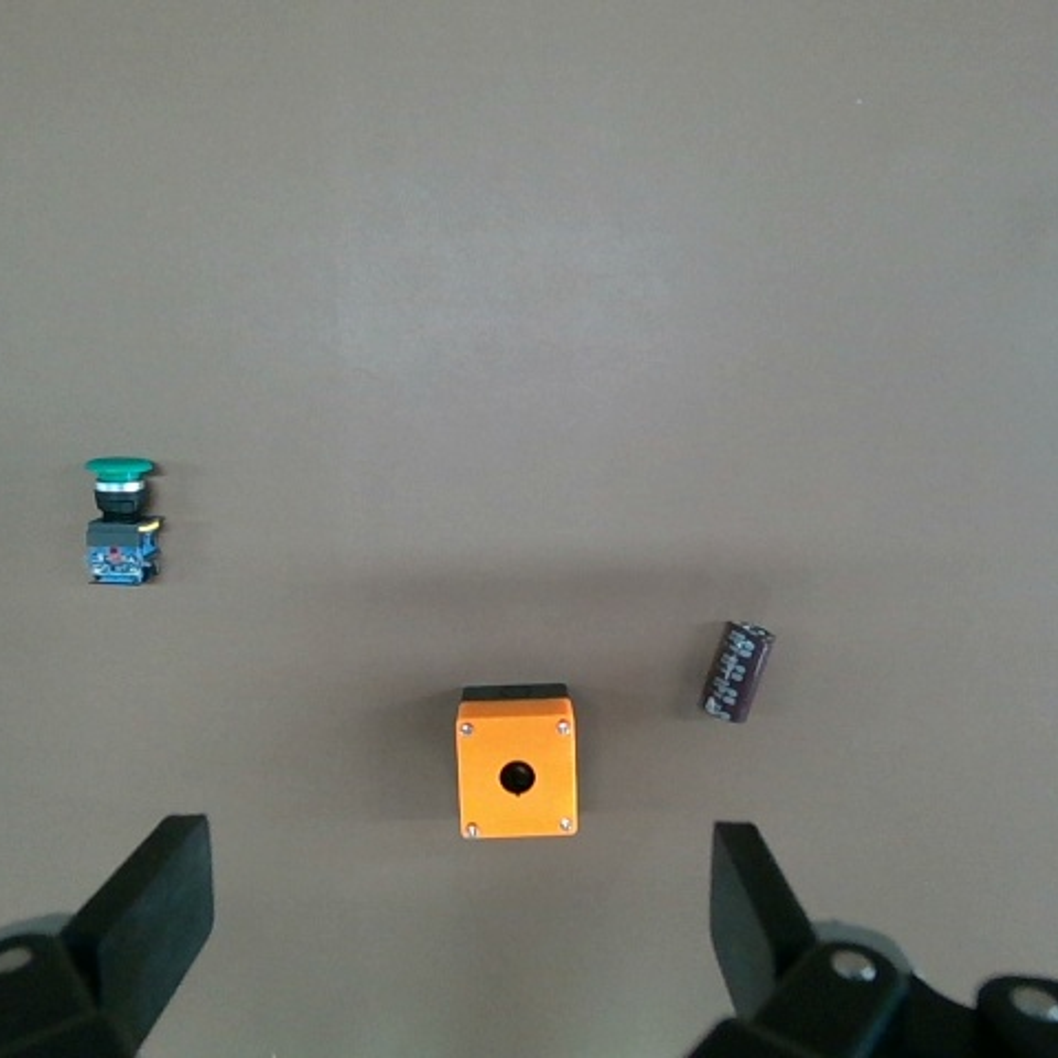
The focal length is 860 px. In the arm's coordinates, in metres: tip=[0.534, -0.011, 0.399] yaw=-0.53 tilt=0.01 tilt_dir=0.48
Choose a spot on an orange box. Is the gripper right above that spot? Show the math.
Orange box: at (516, 732)
Where the gripper would land: (501, 555)
Gap right in the image ≈ 0.009 m
Gap up in the image ≈ -0.100 m
Image right, in the arm's axes = (cos(yaw), sin(yaw)) = (cos(-0.53), sin(-0.53)) = (0.863, -0.506)
Image up, in the arm's axes = (-sin(yaw), cos(yaw)) = (0.506, 0.863)
Move = gap right * image right + gap up * image up = 0.009 * (0.863, -0.506) + (-0.100) * (0.506, 0.863) = (-0.043, -0.091) m
Goal = tip + move = (0.534, -0.011) + (-0.043, -0.091) = (0.491, -0.102) m
Distance to move = sqrt((-0.043)^2 + (-0.091)^2) = 0.101 m
Lined up (within 0.02 m)? 0.101 >= 0.02, so no
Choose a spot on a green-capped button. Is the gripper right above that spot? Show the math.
Green-capped button: at (111, 468)
Where the gripper would land: (501, 555)
Gap right in the image ≈ -0.239 m
Gap up in the image ≈ 0.062 m
Image right, in the arm's axes = (cos(yaw), sin(yaw)) = (cos(-0.53), sin(-0.53)) = (0.863, -0.506)
Image up, in the arm's axes = (-sin(yaw), cos(yaw)) = (0.506, 0.863)
Move = gap right * image right + gap up * image up = -0.239 * (0.863, -0.506) + 0.062 * (0.506, 0.863) = (-0.175, 0.174) m
Goal = tip + move = (0.534, -0.011) + (-0.175, 0.174) = (0.359, 0.163) m
Distance to move = sqrt((-0.175)^2 + 0.174^2) = 0.247 m
Lined up (within 0.02 m)? 0.247 >= 0.02, so no
